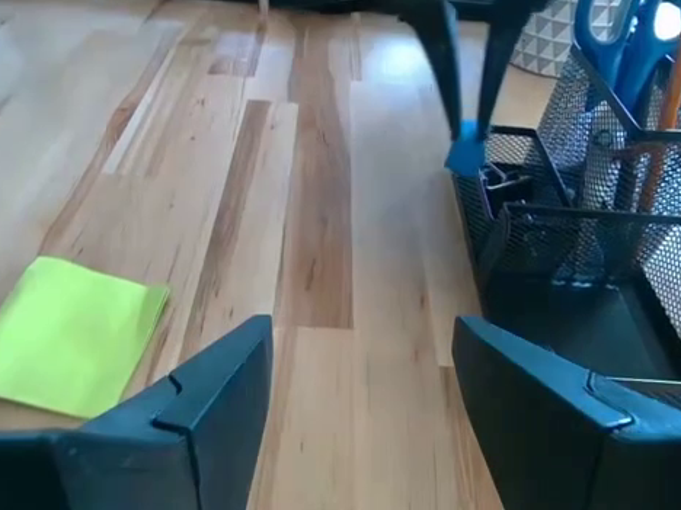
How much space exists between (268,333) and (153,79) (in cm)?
38.4

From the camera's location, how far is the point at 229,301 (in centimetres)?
25.5

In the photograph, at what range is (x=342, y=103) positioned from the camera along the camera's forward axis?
0.406 meters

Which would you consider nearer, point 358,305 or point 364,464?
point 364,464

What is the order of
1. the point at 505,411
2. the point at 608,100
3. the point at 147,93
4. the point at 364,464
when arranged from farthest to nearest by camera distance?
the point at 147,93, the point at 608,100, the point at 364,464, the point at 505,411

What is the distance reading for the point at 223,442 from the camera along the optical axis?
69 millimetres

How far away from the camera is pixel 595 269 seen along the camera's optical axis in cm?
28.4

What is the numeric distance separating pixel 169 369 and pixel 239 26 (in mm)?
399

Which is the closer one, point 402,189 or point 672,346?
point 672,346

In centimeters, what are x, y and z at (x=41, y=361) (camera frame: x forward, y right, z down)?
(21.3, -13.9, 4.9)

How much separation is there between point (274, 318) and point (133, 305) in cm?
7.3

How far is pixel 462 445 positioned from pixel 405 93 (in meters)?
0.314

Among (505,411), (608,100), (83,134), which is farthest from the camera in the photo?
(83,134)

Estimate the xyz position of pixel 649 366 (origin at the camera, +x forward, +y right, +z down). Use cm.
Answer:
(25.3, 16.2, 5.9)

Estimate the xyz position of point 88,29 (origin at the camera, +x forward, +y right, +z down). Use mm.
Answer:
(458, -252, -225)

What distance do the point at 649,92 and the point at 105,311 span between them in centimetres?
31.6

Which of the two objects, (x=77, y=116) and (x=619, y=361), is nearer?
(x=619, y=361)

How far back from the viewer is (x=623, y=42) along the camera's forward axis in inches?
10.40

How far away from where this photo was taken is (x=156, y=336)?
0.772 feet

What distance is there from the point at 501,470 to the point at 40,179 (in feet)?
1.081

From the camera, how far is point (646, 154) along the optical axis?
9.41 inches

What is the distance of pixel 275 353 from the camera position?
0.775 ft

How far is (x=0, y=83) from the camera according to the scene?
0.380 meters
